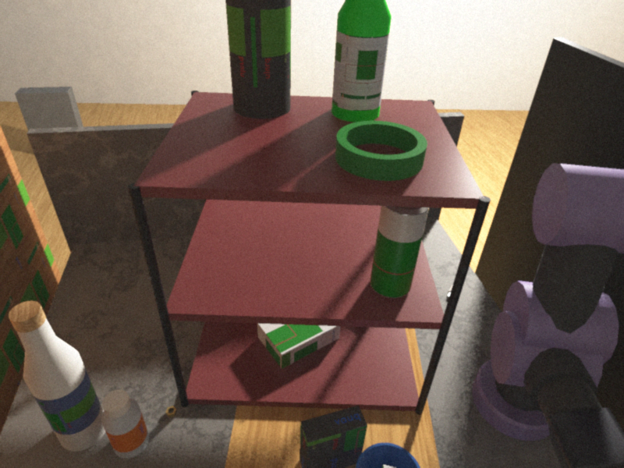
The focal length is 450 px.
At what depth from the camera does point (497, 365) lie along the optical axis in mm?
583

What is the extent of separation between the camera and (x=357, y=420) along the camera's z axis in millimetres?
538

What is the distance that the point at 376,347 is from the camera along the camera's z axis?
2.381ft

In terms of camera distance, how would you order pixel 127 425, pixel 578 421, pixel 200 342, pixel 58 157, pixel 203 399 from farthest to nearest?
pixel 58 157, pixel 200 342, pixel 203 399, pixel 127 425, pixel 578 421

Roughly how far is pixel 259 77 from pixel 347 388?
448 mm

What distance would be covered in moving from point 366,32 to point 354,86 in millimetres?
62

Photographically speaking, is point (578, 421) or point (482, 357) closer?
point (578, 421)

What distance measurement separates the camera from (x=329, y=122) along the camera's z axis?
0.568 metres

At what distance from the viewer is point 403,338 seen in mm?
742

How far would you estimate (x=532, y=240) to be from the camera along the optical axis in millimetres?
978

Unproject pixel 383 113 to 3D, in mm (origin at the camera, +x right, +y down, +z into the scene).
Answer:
(95, -160, 599)

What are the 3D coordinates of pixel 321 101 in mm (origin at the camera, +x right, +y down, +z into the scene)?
(14, -186, 628)

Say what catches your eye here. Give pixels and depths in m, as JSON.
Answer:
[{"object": "can", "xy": [397, 249], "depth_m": 0.518}, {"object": "bottle", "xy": [124, 424], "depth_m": 0.546}]

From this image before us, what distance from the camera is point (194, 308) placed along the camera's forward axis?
543 millimetres

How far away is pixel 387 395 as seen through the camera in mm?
656

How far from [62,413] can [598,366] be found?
634 mm

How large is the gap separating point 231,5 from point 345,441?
0.523 metres

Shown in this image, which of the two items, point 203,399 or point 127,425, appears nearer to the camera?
point 127,425
